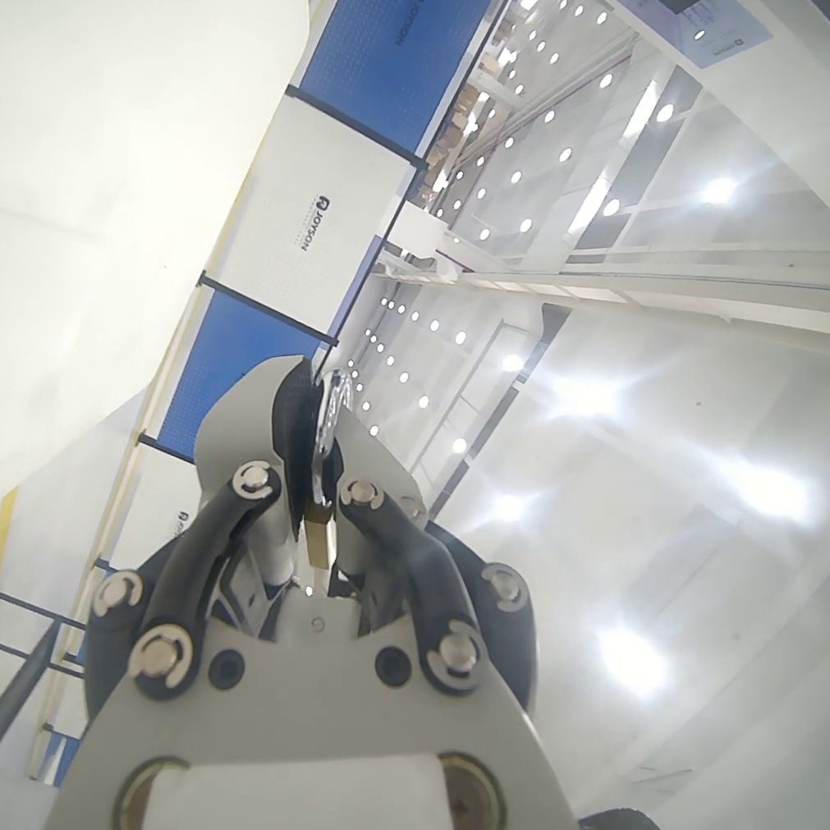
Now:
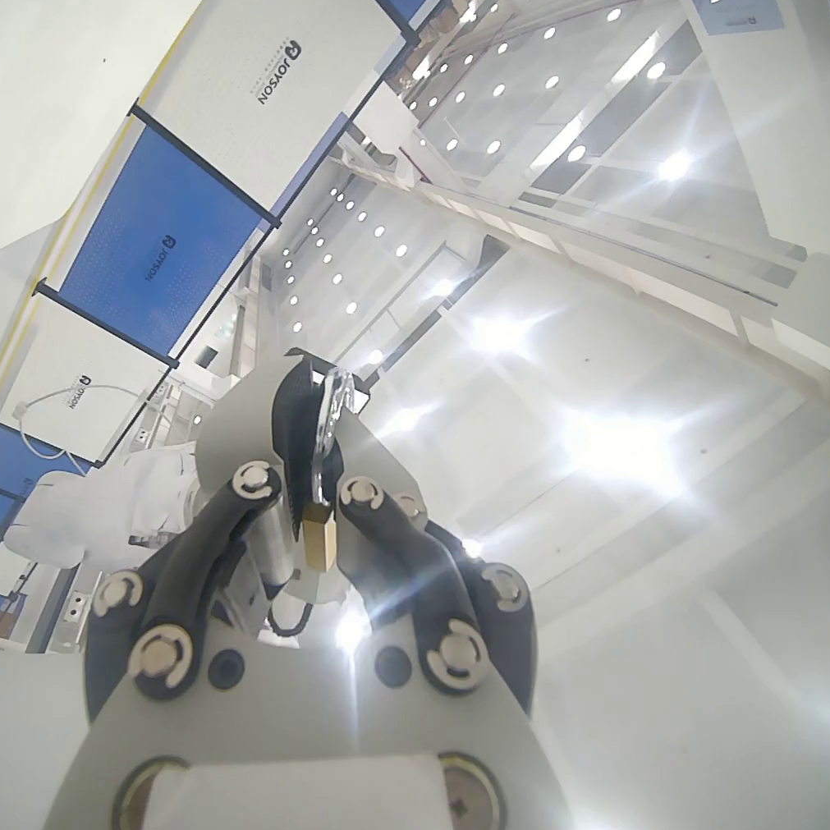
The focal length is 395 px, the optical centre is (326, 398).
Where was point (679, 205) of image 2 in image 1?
[738, 225]
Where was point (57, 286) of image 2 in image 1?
[155, 434]
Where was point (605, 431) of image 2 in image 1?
[748, 479]
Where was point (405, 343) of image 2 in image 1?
[488, 426]
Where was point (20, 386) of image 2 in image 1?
[127, 530]
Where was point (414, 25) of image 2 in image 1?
[420, 153]
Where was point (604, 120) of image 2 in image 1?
[629, 171]
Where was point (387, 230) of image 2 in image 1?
[442, 322]
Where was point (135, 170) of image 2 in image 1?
[210, 326]
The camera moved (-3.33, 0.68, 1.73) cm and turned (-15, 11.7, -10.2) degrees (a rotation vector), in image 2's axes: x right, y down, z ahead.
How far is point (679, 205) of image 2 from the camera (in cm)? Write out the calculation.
Match in image 1: (738, 225)
Lens distortion: too large to triangulate
Depth by eye ≈ 420.6 cm
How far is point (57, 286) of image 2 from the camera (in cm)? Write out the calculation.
Match in image 1: (155, 434)
Lens distortion: small
Without the rotation = (155, 434) rotated by (15, -11.7, 10.2) degrees = (48, 284)
Shift in x = 48 - 57 = -9 px, too small to triangulate
Depth by eye ≈ 287.9 cm
